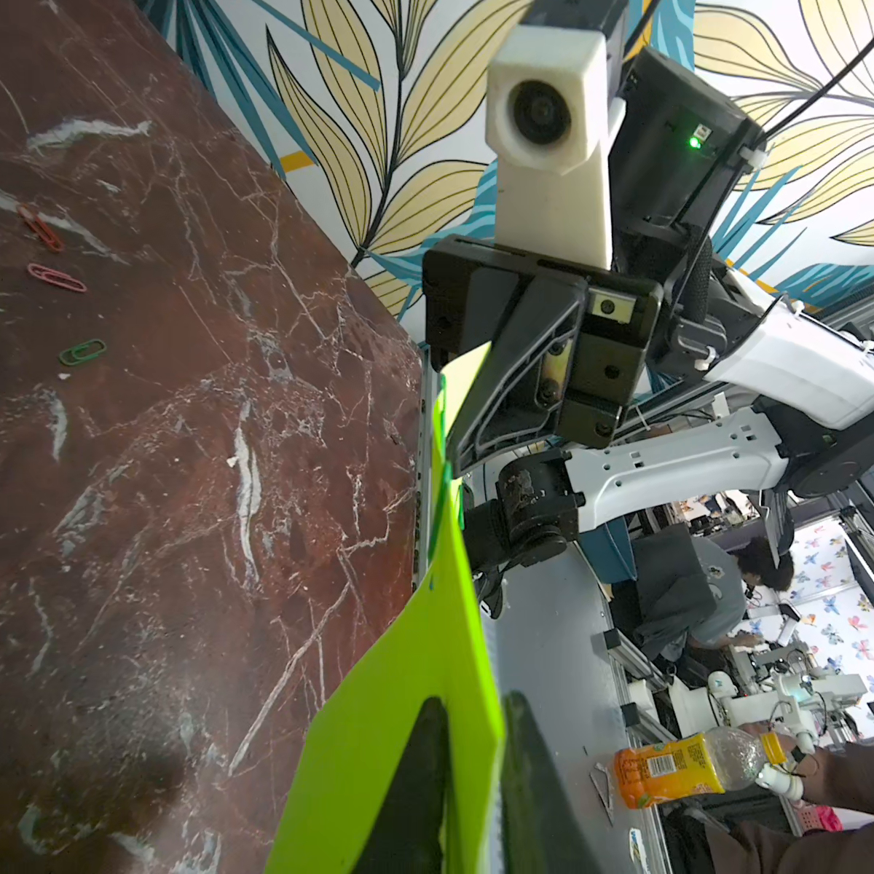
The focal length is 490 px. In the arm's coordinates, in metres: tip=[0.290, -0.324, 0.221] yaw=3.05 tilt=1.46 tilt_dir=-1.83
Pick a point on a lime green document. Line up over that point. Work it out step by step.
Lime green document: pixel (428, 650)
Where the gripper would land: left of the picture
Gap right in the picture ≈ -0.005 m, ignoring height (the point only appears right of the landing spot because of the viewpoint)
Gap up in the picture ≈ 0.013 m
Picture right, in the arm's axes = (cos(yaw), sin(yaw)) = (cos(3.05), sin(3.05)) = (-0.996, 0.091)
Picture up, in the arm's axes = (-sin(yaw), cos(yaw)) = (-0.091, -0.996)
Move = gap right · picture right + gap up · picture up = -0.005 · (-0.996, 0.091) + 0.013 · (-0.091, -0.996) = (0.004, -0.013) m
Goal = tip + move = (0.290, -0.324) + (0.004, -0.013) = (0.294, -0.337) m
Distance to move = √(0.004² + (-0.013)²) = 0.014 m
Lined up before moving (within 0.02 m)? 0.014 < 0.02, so yes
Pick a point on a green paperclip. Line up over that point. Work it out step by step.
Green paperclip: pixel (89, 350)
Where the gripper would land: left of the picture
Gap right in the picture ≈ -0.090 m, ignoring height (the point only appears right of the landing spot because of the viewpoint)
Gap up in the picture ≈ 0.203 m
Picture right, in the arm's axes = (cos(yaw), sin(yaw)) = (cos(3.05), sin(3.05)) = (-0.996, 0.091)
Picture up, in the arm's axes = (-sin(yaw), cos(yaw)) = (-0.091, -0.996)
Move = gap right · picture right + gap up · picture up = -0.090 · (-0.996, 0.091) + 0.203 · (-0.091, -0.996) = (0.071, -0.210) m
Goal = tip + move = (0.290, -0.324) + (0.071, -0.210) = (0.361, -0.534) m
Distance to move = √(0.071² + (-0.210)²) = 0.222 m
Lined up before moving (within 0.02 m)? 0.222 ≥ 0.02, so no
